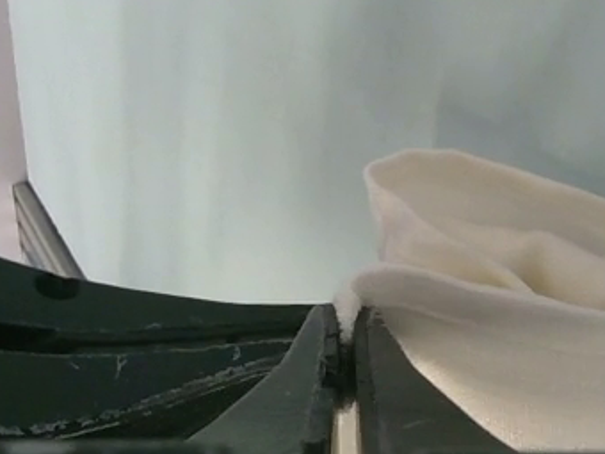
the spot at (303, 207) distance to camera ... 0.25 m
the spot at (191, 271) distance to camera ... 0.37 m
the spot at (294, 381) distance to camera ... 0.10 m
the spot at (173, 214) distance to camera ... 0.37 m
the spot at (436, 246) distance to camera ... 0.15 m
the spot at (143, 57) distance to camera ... 0.35 m
